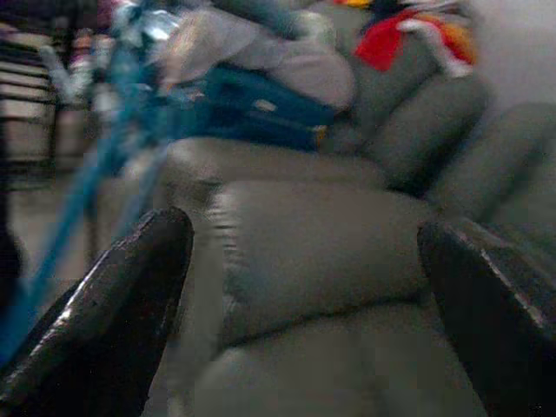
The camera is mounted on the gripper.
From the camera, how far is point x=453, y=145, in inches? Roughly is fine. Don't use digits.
thirty-seven inches
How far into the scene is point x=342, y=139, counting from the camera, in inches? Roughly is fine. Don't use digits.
forty inches
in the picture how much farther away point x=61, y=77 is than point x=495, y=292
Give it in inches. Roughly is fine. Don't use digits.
twenty-eight inches
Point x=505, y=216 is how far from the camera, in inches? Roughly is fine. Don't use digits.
thirty inches
